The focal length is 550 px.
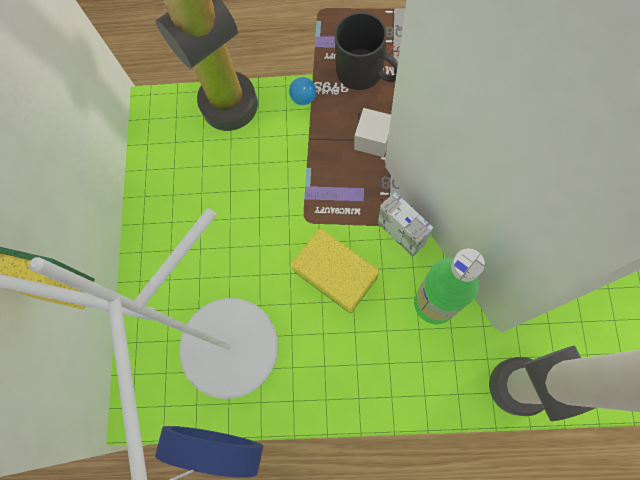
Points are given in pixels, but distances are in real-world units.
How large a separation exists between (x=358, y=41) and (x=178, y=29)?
319 millimetres

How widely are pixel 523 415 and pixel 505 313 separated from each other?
0.133 metres

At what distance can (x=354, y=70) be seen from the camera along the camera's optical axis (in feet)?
2.673

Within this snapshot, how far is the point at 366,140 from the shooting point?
2.606 ft

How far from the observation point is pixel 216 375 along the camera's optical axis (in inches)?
29.11

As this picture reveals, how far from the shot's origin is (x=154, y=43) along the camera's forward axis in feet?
6.524

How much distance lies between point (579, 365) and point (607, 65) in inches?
10.57

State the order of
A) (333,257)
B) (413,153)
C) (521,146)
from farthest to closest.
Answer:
(333,257) > (413,153) > (521,146)

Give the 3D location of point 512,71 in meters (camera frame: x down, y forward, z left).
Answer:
(-0.122, 0.394, -0.139)

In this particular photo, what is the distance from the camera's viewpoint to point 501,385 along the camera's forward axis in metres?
0.695

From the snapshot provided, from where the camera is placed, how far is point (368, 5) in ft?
6.501

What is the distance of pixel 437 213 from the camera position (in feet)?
2.344

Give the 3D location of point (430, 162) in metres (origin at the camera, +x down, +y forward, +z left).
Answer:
(-0.091, 0.640, -0.130)

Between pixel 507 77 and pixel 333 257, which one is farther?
pixel 333 257

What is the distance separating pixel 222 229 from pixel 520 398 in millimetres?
466

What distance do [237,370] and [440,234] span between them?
0.333m

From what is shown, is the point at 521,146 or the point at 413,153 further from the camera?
the point at 413,153

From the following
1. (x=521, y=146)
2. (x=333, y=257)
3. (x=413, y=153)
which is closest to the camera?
(x=521, y=146)

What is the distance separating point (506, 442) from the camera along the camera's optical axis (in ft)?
5.055

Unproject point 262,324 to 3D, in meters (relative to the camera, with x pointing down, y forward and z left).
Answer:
(0.117, 0.755, 0.080)

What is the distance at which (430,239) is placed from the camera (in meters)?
0.790

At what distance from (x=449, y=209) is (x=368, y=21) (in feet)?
1.100
